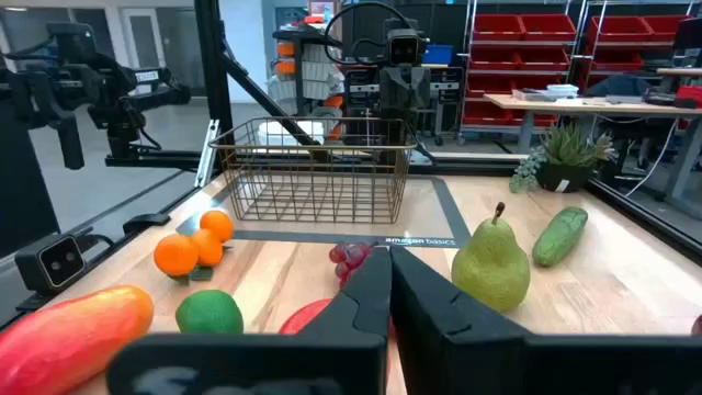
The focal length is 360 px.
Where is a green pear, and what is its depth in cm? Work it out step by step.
Pixel: (490, 274)
Edge pixels: (471, 238), (528, 283)
Apparent span = √((528 − 471)² + (283 − 238)²) = 73 px
Real span ≈ 6.6 cm
Depth = focal length × real span ÷ apparent span = 360 × 6.6 ÷ 73 = 32.5 cm
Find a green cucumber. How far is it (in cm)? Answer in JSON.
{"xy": [559, 237], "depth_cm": 42.8}
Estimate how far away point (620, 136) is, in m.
2.733
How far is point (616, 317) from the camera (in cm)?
33.5
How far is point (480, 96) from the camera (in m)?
4.184
